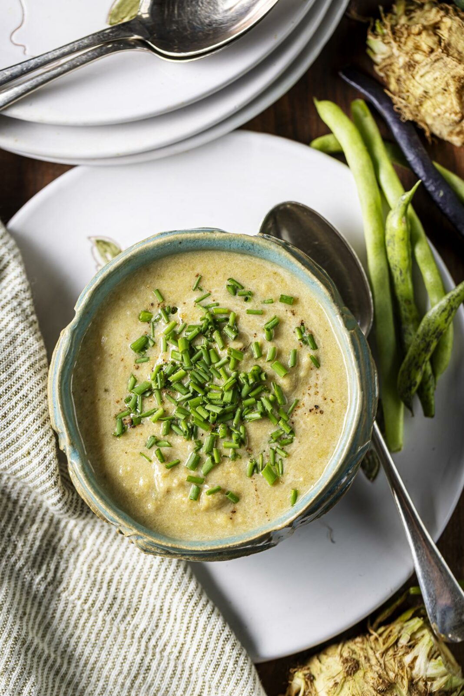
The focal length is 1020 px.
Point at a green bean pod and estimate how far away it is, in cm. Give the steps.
Pixel: (373, 264)
Opposite edges: (340, 108), (401, 445)
Span in pixels = sqrt((401 - 340)^2 + (445 - 108)^2) = 342 px
True span ≈ 15.5 cm
Distance = focal length * true span / span in pixels = 1020 * 15.5 / 342 = 46.2 cm
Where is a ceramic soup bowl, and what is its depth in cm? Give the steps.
Pixel: (341, 454)
Opposite edges: (60, 340), (369, 443)
Span in pixels = sqrt((369 - 60)^2 + (443 - 340)^2) = 326 px
True span ≈ 12.6 cm
Distance = focal length * true span / span in pixels = 1020 * 12.6 / 326 = 39.4 cm
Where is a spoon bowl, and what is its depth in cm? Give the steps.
Pixel: (325, 254)
Opposite edges: (279, 204), (372, 319)
Span in pixels = sqrt((372 - 279)^2 + (319 - 204)^2) = 148 px
True span ≈ 6.7 cm
Distance = focal length * true span / span in pixels = 1020 * 6.7 / 148 = 46.2 cm
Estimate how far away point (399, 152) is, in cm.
49.4
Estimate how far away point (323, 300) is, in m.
0.40
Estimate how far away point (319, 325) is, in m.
0.40
